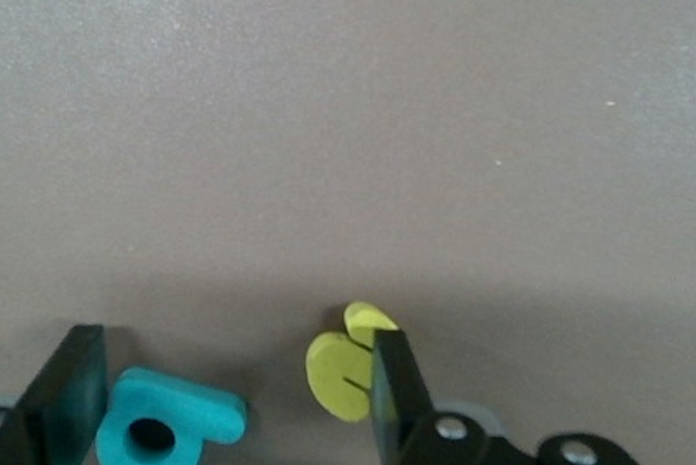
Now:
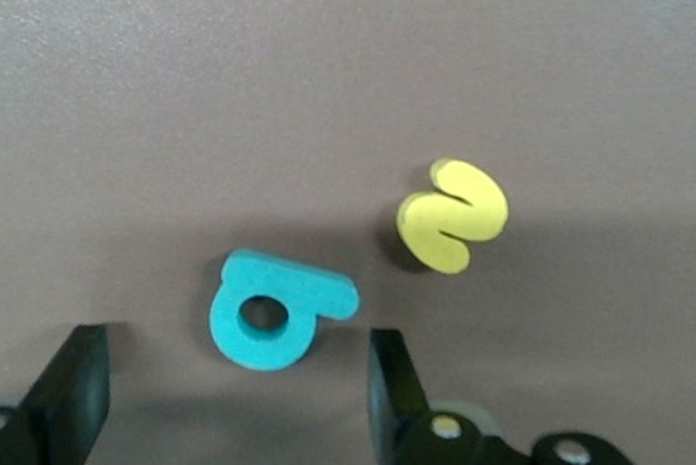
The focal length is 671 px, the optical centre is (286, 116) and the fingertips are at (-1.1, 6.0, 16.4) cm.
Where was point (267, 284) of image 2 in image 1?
[155, 407]
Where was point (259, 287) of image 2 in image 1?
[147, 410]
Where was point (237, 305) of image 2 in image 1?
[124, 427]
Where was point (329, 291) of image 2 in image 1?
[217, 416]
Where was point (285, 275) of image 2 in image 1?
[174, 399]
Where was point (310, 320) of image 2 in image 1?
[196, 445]
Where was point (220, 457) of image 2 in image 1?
out of view
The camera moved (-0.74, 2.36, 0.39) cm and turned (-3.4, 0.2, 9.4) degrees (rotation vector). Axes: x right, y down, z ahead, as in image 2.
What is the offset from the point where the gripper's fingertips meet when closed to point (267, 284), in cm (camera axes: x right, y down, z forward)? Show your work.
Match in image 1: (155, 407)
Lens distortion: small
Without the rotation = (155, 407) rotated by (3.4, -0.2, -9.4) degrees = (201, 378)
Shift in y = 378 - 284 = 94 px
Pixels from centre = 378 - 116 = 262 px
Depth = (focal length * move down - pixels from centre * move ahead) / shift = (671 * 2.36 - 262 * 0.39) / 94 = (1583.56 - 102.18) / 94 = 1481.38 / 94 = 15.8 cm
Right of the camera = (x - centre x) * depth / focal length = (267 - 286) * 15.8 / 671 = -0.4 cm
Down from the camera = (y - centre y) * depth / focal length = (284 - 116) * 15.8 / 671 = 4.0 cm
Offset = (right, down, depth) - fingertips = (-0.4, 4.0, 15.8) - (-1.1, 6.0, 16.4) = (0.7, -2.0, -0.6) cm
Is that point where the fingertips would close? no
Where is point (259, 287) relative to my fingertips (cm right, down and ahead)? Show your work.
Match in image 1: (147, 410)
Lens distortion: small
Without the rotation = (147, 410) rotated by (3.4, -0.2, -9.4) degrees = (194, 382)
Shift in y = 382 - 287 = 95 px
Pixels from centre = 382 - 116 = 266 px
Depth = (focal length * move down - pixels from centre * move ahead) / shift = (671 * 2.36 - 266 * 0.39) / 95 = (1583.56 - 103.74) / 95 = 1479.82 / 95 = 15.6 cm
Right of the camera = (x - centre x) * depth / focal length = (259 - 286) * 15.6 / 671 = -0.6 cm
Down from the camera = (y - centre y) * depth / focal length = (287 - 116) * 15.6 / 671 = 4.0 cm
Offset = (right, down, depth) - fingertips = (-0.6, 4.0, 15.6) - (-1.1, 6.0, 16.4) = (0.5, -2.0, -0.8) cm
Is that point where the fingertips would close? no
